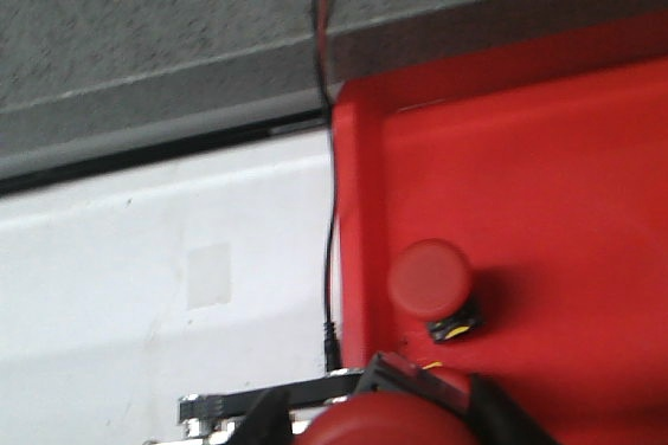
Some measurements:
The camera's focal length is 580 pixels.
Which object, the red button at (x=430, y=275) or the red tray, has more distance to the camera?
A) the red button
B) the red tray
B
Quick check: width of the red button at (x=430, y=275)?
A) 4 centimetres
B) 7 centimetres
A
Taking depth into account, what's the distance between the red tray at (x=596, y=194) and the red button at (x=430, y=275)?
A) 19 centimetres
B) 29 centimetres
C) 13 centimetres
C
